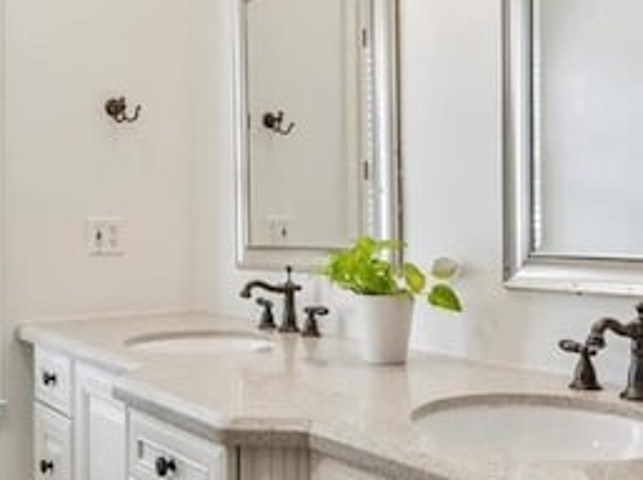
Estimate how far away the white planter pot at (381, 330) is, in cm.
158.8
